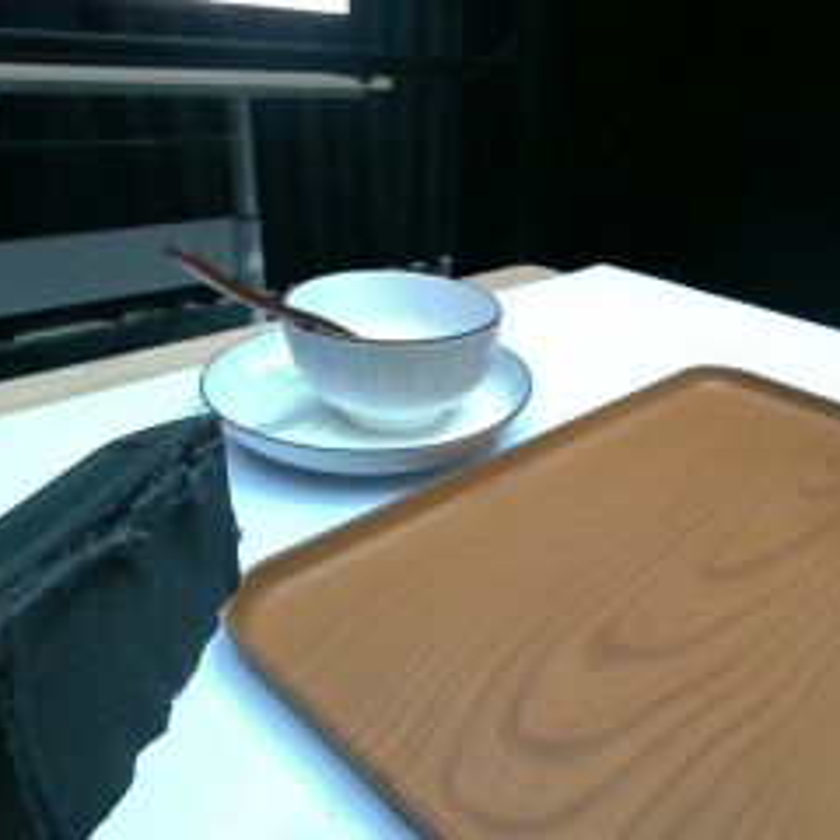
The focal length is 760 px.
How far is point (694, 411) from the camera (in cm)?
48.1
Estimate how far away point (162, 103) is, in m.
1.93
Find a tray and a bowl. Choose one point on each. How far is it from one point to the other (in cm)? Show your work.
Tray: pixel (642, 638), depth: about 28.9 cm
Bowl: pixel (390, 376), depth: about 36.7 cm
Gap in the image plane: about 15.2 cm
Depth gap = 36.7 - 28.9 = 7.8 cm
Total distance = sqrt(gap in the image plane^2 + depth gap^2) = sqrt(15.2^2 + 7.8^2) = 17.1 cm
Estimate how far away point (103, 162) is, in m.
1.85
